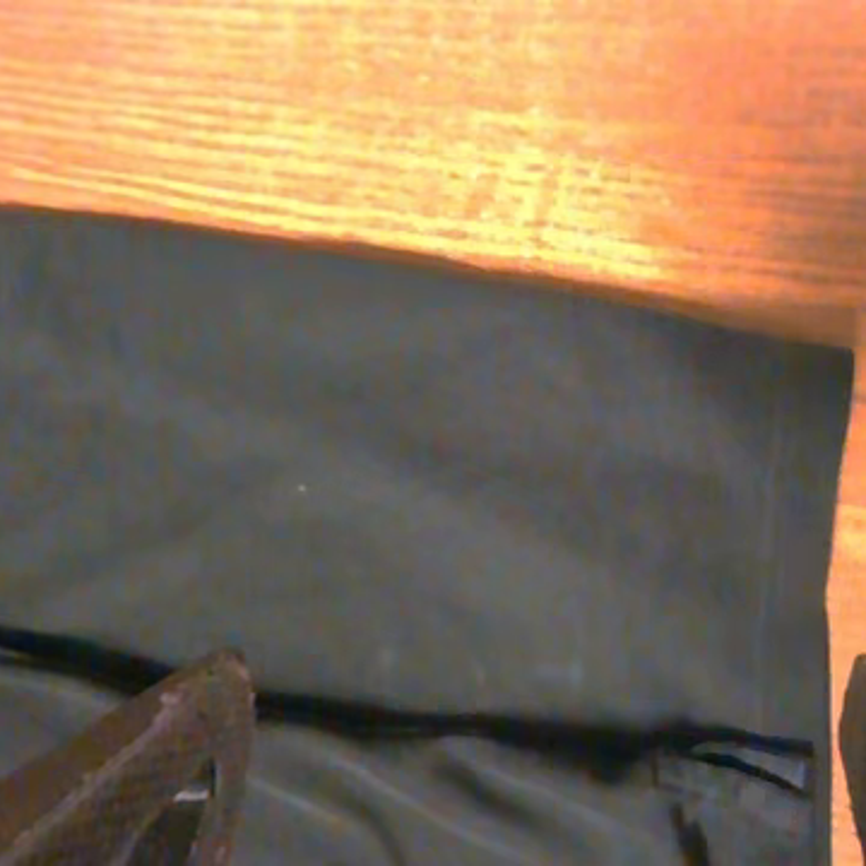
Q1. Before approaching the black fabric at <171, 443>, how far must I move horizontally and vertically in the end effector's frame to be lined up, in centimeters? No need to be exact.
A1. 13 left, 5 down

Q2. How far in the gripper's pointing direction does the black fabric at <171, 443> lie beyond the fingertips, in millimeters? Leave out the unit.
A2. 175

